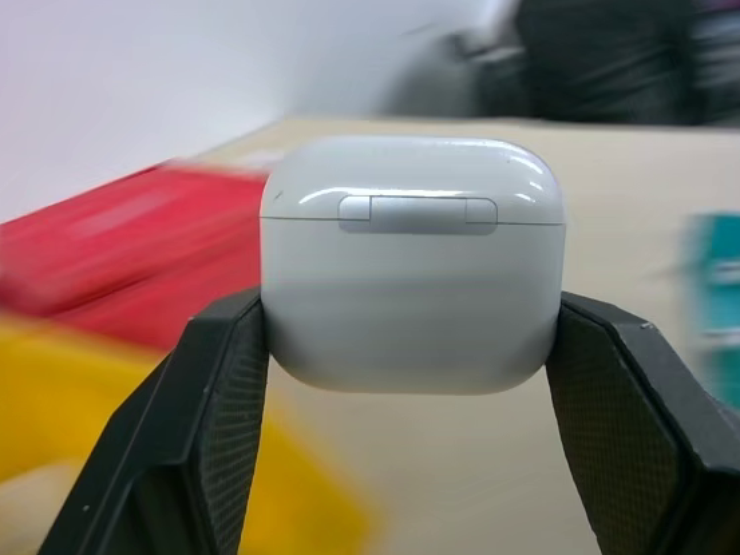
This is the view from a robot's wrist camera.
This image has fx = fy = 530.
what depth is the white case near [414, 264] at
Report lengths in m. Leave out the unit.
0.086
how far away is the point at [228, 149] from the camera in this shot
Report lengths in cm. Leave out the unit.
73.9
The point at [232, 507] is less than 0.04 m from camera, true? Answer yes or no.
no
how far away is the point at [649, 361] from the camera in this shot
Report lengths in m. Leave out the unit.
0.069
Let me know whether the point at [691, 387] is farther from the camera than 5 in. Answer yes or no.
no
